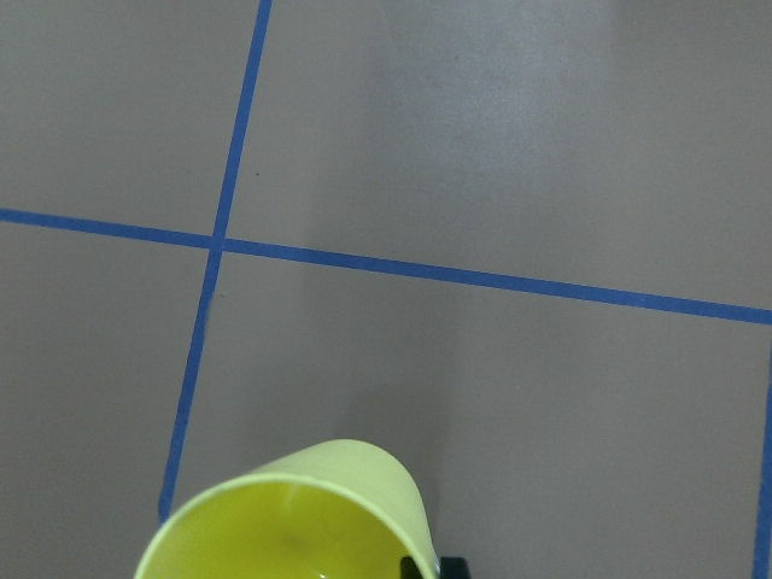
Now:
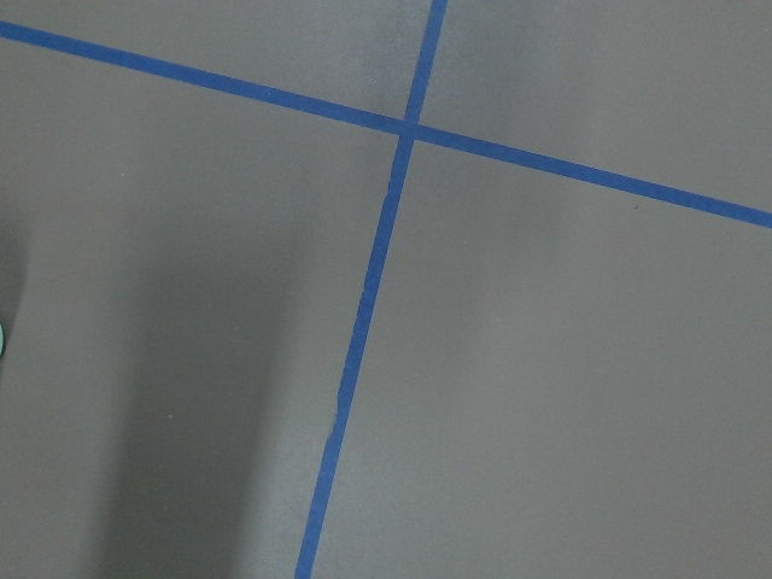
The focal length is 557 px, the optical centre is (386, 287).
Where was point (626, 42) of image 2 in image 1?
out of view
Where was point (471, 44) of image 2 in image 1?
out of view
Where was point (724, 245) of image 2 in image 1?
out of view
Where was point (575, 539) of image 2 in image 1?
out of view
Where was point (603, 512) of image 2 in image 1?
out of view
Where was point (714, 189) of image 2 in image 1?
out of view
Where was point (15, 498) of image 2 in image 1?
out of view
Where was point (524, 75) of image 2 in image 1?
out of view
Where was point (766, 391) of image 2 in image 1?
out of view
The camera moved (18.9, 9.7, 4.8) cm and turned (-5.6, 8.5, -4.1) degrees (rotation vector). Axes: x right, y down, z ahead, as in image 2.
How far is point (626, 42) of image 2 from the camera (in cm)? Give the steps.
Match in image 1: out of view, so can't triangulate
Estimated depth ≈ 37.6 cm
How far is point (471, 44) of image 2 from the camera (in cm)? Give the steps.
Match in image 1: out of view, so can't triangulate
Estimated depth ≈ 36.8 cm
